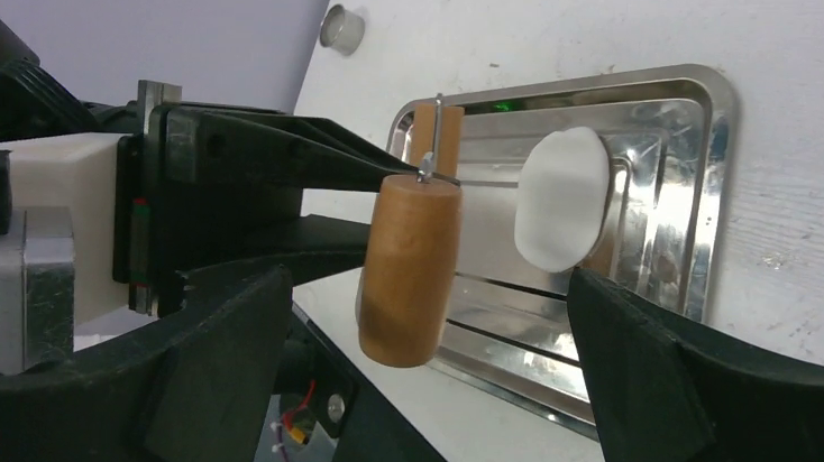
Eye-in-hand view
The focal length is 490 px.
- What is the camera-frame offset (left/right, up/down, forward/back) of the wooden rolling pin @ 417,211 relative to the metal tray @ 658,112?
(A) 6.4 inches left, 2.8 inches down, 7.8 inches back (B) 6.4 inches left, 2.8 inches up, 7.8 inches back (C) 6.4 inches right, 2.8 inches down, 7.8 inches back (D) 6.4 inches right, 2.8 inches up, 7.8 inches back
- A
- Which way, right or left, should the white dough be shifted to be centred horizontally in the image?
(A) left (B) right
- A
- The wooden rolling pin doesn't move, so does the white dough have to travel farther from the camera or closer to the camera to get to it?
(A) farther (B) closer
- B
